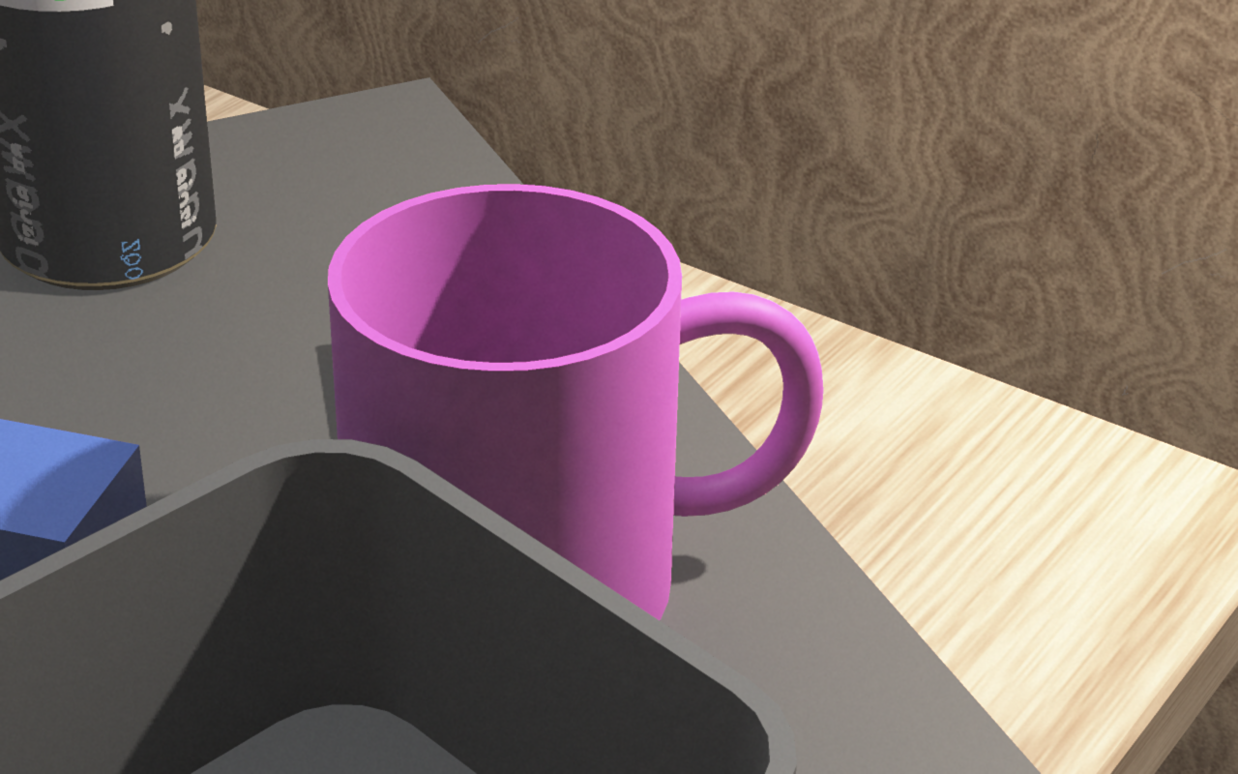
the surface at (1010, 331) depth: 97.5 cm
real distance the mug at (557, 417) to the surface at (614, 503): 3.2 cm
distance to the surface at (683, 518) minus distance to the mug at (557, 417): 9.7 cm
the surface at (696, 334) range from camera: 55.4 cm
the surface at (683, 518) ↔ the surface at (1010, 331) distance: 39.2 cm
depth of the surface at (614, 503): 54.0 cm
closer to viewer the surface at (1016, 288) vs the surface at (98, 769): The surface at (98, 769)
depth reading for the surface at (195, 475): 62.7 cm
